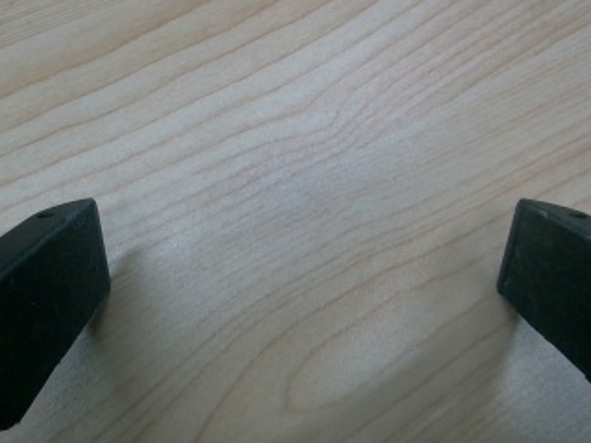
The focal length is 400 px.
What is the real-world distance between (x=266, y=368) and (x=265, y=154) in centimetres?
5.6

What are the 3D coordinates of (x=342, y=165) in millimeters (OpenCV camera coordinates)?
(13, -15, 110)

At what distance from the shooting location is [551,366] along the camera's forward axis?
0.093 meters

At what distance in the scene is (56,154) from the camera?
4.17 inches

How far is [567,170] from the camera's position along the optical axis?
11.4cm

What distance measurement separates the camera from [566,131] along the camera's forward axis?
0.120 m

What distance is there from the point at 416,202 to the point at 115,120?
0.086 m

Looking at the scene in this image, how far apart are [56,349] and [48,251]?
0.017 metres

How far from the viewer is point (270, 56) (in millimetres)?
124

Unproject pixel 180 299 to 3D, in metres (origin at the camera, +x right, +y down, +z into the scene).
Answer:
(-0.027, 0.018, 0.093)

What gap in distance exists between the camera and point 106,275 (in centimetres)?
8.7

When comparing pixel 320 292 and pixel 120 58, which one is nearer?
pixel 320 292

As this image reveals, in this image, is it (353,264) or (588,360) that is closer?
(588,360)

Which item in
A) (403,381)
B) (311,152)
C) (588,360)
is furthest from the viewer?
(311,152)

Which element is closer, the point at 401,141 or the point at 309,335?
the point at 309,335

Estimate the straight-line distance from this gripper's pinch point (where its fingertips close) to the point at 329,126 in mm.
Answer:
30

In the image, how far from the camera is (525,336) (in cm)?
9.5

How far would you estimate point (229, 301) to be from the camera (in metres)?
0.094

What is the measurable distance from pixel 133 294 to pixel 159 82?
0.064 meters

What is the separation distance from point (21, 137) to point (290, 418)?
10.2 cm

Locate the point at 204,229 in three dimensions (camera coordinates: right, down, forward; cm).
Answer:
(-2.3, 0.2, 10.0)

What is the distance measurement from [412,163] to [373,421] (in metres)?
0.066

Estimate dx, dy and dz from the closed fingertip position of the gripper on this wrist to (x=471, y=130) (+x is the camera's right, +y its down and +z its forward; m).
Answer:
(0.047, -0.028, 0.006)

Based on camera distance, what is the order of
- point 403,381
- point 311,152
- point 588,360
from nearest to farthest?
point 588,360 < point 403,381 < point 311,152

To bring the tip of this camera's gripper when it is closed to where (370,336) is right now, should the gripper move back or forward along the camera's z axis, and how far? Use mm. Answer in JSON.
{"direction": "back", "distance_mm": 19}

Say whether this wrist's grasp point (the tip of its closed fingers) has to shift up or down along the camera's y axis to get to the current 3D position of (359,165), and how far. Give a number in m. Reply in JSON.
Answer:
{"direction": "up", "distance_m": 0.017}

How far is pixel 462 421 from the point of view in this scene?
0.087m
